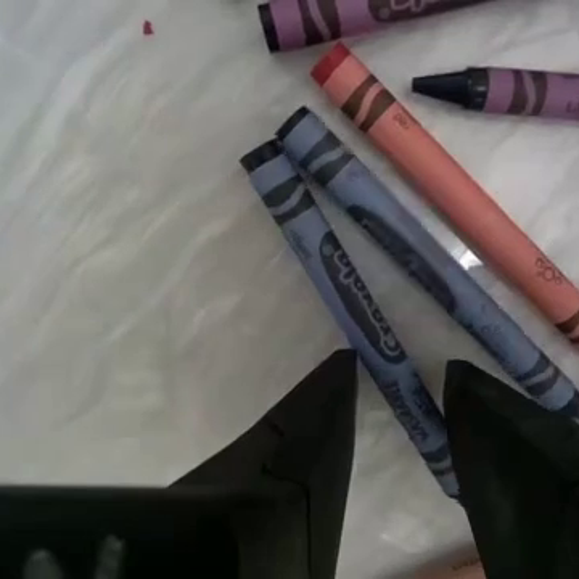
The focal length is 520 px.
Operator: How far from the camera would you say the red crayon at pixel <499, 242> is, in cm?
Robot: 10.4cm
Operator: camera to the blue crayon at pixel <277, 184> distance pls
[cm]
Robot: 9.7cm
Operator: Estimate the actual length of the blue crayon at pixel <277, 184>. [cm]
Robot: 7.5cm
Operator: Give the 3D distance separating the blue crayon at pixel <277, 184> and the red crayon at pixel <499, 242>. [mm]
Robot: 45mm
